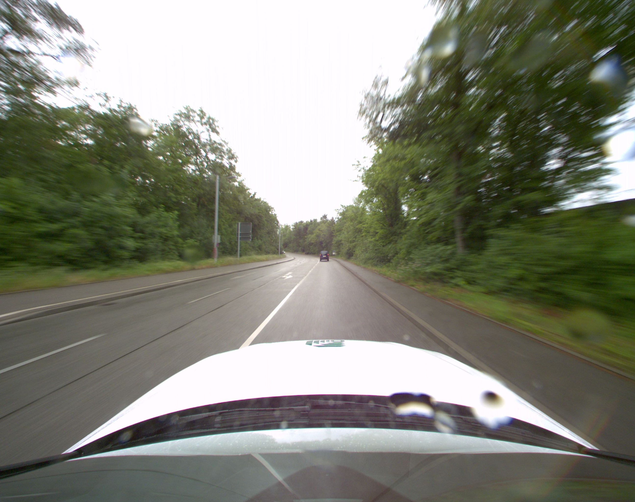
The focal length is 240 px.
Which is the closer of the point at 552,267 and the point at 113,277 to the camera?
the point at 552,267

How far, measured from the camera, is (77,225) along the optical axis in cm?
1165

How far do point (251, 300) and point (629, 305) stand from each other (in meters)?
8.24

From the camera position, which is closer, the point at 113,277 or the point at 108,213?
the point at 113,277

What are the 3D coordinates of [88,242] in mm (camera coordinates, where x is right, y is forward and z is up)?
(-11335, 11539, 345)

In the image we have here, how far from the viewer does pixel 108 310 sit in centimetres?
639

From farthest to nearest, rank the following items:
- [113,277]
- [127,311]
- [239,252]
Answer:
[239,252] > [113,277] > [127,311]

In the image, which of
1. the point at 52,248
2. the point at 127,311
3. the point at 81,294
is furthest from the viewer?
the point at 52,248

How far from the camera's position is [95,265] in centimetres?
1197

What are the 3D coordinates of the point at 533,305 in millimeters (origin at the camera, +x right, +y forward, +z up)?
(4730, 5311, -1226)

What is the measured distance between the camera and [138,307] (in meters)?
6.65

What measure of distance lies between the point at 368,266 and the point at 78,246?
1768 cm

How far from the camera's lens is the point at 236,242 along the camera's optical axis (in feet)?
108

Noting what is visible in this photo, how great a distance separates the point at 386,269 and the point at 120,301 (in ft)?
44.4

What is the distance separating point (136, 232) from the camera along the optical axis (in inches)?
635

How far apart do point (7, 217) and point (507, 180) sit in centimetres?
1917

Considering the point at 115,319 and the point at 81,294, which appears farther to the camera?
the point at 81,294

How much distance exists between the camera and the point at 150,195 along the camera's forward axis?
67.5 ft

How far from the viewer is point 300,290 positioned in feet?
31.0

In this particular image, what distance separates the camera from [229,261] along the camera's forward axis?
25389 mm

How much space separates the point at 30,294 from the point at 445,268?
1430 cm

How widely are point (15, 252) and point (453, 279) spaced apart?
16974 mm

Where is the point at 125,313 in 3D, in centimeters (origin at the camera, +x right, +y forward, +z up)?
(-494, 598, -159)
